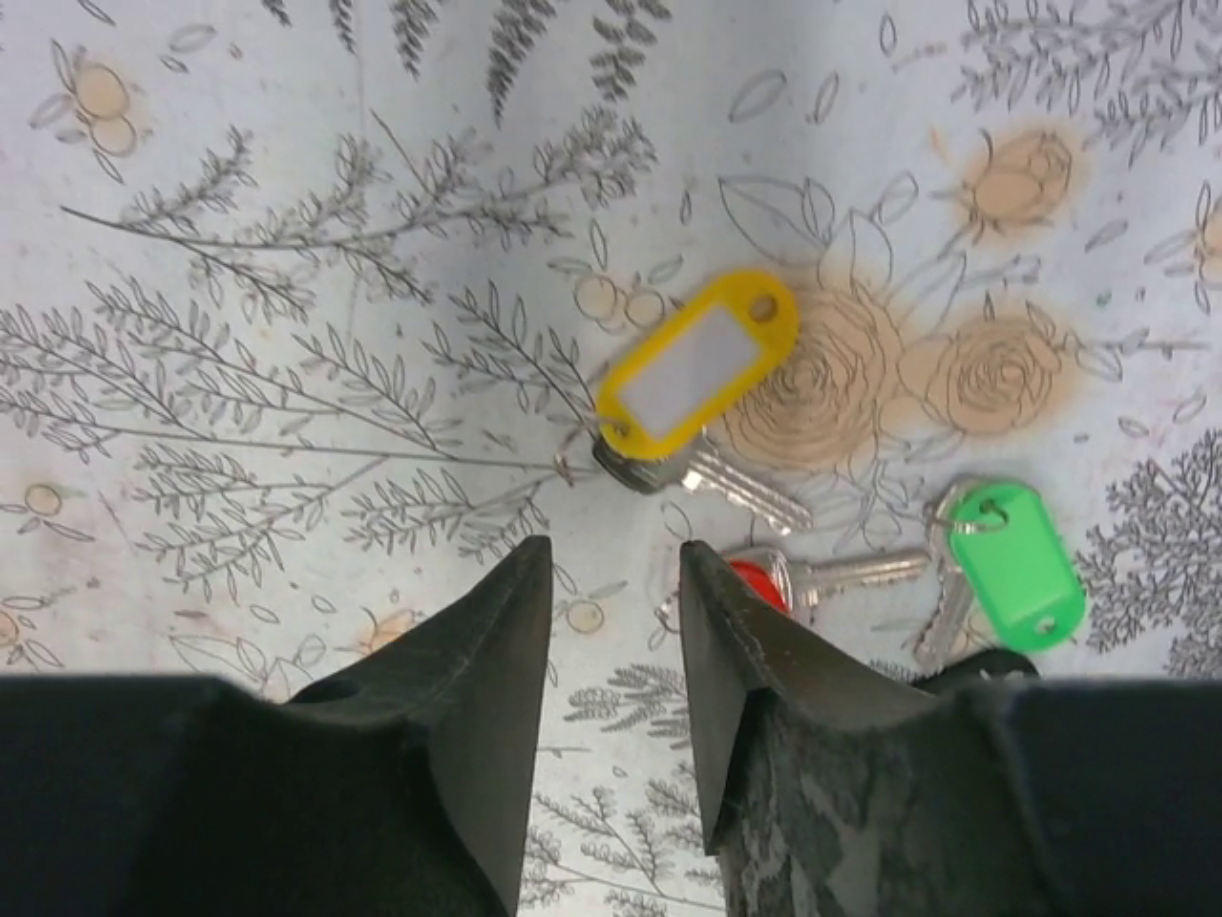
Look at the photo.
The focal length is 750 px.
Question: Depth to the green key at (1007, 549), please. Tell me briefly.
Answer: Estimated at 0.168 meters.

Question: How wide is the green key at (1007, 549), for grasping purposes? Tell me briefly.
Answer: 0.022 meters wide.

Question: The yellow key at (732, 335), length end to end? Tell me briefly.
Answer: Looks like 0.050 meters.

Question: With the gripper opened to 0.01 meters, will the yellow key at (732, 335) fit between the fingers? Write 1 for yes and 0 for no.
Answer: 0

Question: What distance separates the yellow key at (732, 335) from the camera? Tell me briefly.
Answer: Close to 0.156 meters.

